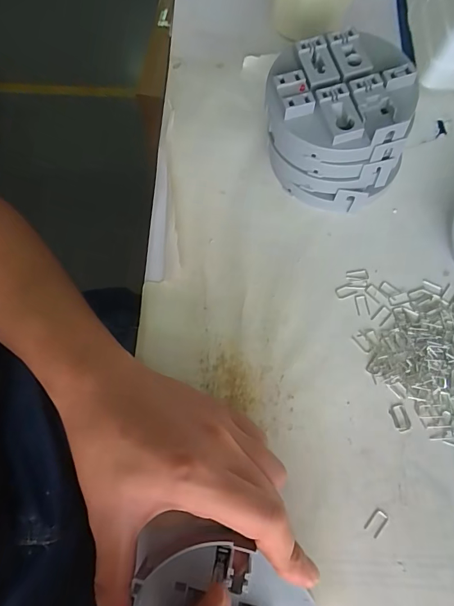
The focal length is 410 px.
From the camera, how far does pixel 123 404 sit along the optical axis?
22.5cm

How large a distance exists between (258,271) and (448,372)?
15.3cm

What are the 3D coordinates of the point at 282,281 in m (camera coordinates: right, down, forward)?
(0.042, -0.016, 0.308)

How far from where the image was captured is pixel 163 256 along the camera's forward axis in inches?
12.11

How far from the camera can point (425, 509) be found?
0.259 m

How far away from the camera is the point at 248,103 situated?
36.0 centimetres

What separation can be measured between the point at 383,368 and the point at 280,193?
0.158 metres

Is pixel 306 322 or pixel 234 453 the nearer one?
pixel 234 453

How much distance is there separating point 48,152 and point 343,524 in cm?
111.4

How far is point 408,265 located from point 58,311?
25.8 cm

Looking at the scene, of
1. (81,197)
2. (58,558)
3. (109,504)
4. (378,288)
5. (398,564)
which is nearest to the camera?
(109,504)

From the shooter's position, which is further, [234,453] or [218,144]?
[218,144]

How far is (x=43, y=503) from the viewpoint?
1.151ft

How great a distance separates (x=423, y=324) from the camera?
29.7cm

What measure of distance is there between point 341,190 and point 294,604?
0.870ft

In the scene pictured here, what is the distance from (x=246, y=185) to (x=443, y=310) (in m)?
0.180

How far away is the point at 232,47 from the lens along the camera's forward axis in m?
0.444

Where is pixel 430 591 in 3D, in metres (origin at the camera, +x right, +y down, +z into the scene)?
(0.122, 0.173, 0.244)

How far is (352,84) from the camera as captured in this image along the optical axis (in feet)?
0.906

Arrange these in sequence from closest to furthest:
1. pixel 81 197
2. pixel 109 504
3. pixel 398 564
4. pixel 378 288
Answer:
pixel 109 504, pixel 398 564, pixel 378 288, pixel 81 197

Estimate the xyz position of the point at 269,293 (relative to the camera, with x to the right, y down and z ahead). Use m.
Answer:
(0.032, -0.007, 0.305)

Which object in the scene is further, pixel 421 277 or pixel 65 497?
pixel 65 497

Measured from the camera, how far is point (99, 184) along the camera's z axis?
3.414ft
